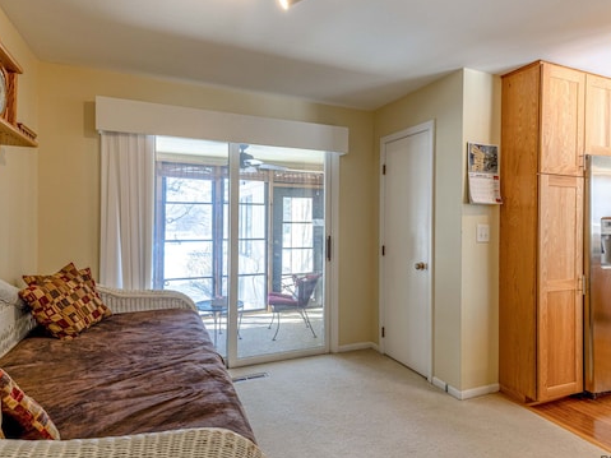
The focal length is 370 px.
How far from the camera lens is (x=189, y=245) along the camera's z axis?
3146 millimetres

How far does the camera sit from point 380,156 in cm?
364

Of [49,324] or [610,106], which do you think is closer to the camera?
[49,324]

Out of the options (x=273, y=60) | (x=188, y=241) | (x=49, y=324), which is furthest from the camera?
(x=188, y=241)

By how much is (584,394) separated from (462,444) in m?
1.29

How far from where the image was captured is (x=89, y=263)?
111 inches

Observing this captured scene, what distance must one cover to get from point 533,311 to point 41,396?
2.77 meters

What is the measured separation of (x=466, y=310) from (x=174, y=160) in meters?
2.54

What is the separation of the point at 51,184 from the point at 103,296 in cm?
91

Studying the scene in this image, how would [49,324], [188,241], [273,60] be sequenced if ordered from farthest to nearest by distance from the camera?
[188,241] > [273,60] > [49,324]

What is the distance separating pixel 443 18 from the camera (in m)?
2.01

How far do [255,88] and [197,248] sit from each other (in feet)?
4.69

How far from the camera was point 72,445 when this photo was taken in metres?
0.86

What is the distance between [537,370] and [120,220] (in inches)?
124

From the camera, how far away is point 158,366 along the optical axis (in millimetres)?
1649

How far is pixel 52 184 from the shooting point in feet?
8.96

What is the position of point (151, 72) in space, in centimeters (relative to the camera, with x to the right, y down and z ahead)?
(-116, -118, 283)

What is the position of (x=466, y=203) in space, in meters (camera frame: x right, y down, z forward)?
(1.16, -0.18, 2.67)

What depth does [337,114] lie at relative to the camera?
11.8 ft

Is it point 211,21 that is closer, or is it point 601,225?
point 211,21

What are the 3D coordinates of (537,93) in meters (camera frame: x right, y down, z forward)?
(1.59, -0.92, 2.51)

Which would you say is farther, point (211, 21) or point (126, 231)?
point (126, 231)

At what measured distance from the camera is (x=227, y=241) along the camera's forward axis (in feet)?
10.7
